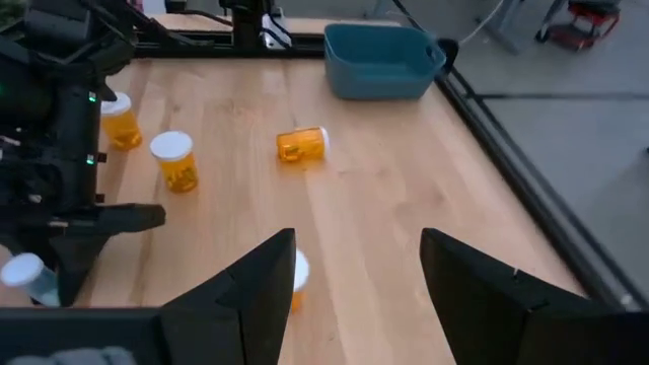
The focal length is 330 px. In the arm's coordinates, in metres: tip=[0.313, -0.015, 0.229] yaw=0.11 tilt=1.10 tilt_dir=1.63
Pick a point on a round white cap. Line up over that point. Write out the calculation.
Round white cap: at (23, 268)
Spot straight below the gripper: below the image
Offset right in the image ≈ -0.245 m
Offset up in the image ≈ 0.068 m
Image right, in the arm's axes = (cos(yaw), sin(yaw)) = (cos(0.11), sin(0.11)) = (0.994, 0.110)
Image up, in the arm's axes = (-sin(yaw), cos(yaw)) = (-0.110, 0.994)
Move = offset right · image right + offset up · image up = -0.245 · (0.994, 0.110) + 0.068 · (-0.110, 0.994) = (-0.251, 0.041) m
Target = tip + move = (0.313, -0.015) + (-0.251, 0.041) = (0.062, 0.026) m
Length of the move = √((-0.251)² + 0.041²) = 0.254 m
Lined up before the move (within 0.02 m)? 0.254 ≥ 0.02, so no
